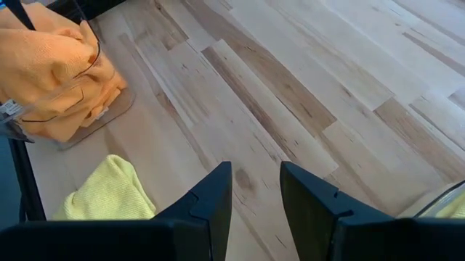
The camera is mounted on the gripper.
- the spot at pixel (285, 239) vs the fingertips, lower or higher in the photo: Lower.
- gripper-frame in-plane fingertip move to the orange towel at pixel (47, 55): Left 9.0 inches, up 1.7 inches.
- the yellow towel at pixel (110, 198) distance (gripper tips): 10.0 inches.
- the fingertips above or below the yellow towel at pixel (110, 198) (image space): Above.
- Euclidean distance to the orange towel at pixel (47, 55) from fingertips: 11.7 inches.
